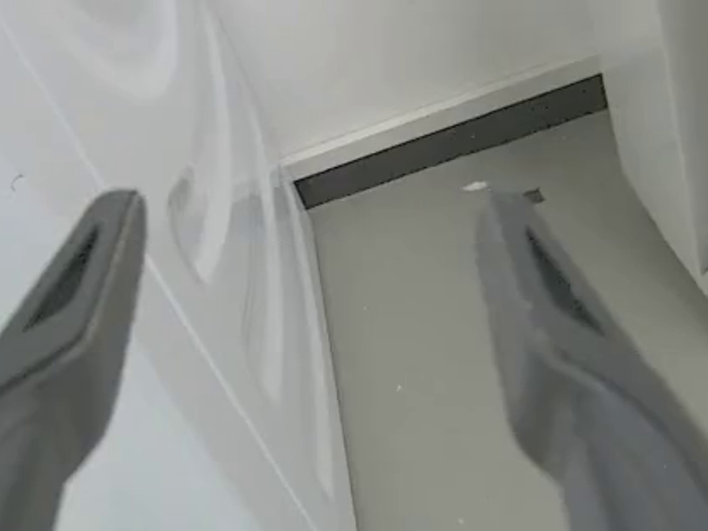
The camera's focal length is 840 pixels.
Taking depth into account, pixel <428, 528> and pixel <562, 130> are 45.8 centimeters apart.
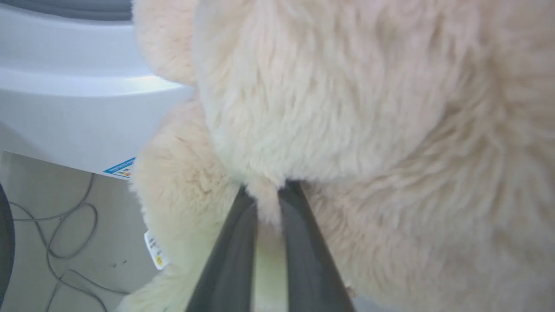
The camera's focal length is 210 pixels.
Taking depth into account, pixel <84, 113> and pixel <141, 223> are 32.0 centimeters apart.
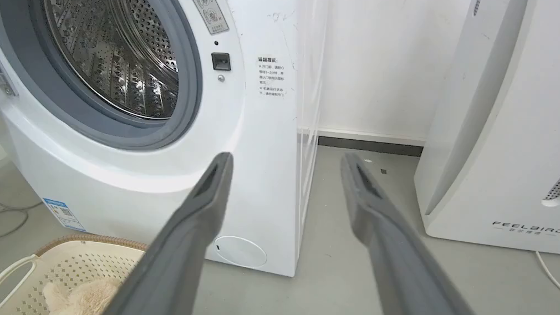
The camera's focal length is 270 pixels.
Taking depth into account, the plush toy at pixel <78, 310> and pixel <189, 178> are 28.5 centimeters apart.
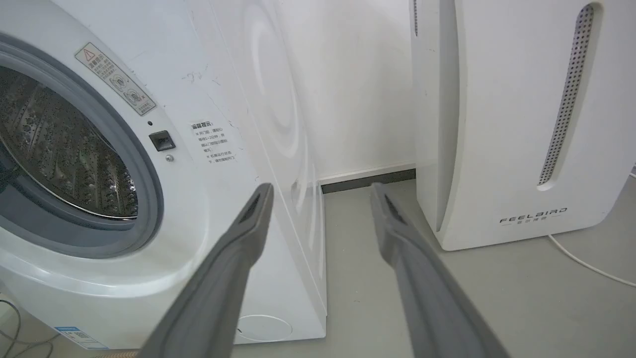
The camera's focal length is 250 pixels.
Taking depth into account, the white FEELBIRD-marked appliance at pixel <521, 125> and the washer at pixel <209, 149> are 48.1 centimeters apart.
